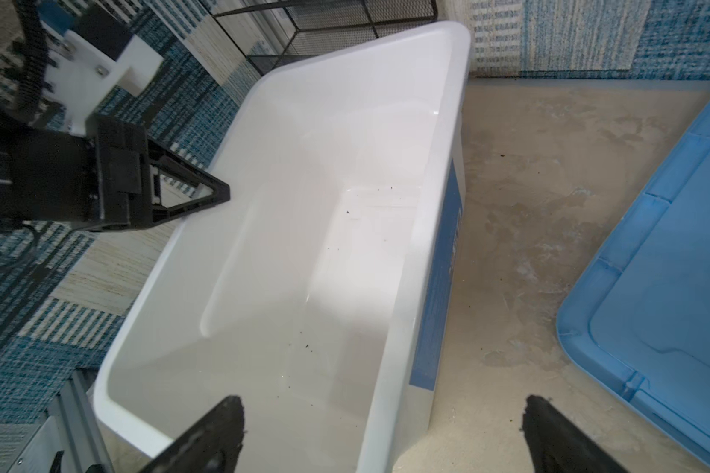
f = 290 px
To be level with the blue lid at (688, 266), the gripper must still advance 15 cm.
To center on the blue lid at (688, 266), the arm must translate right.
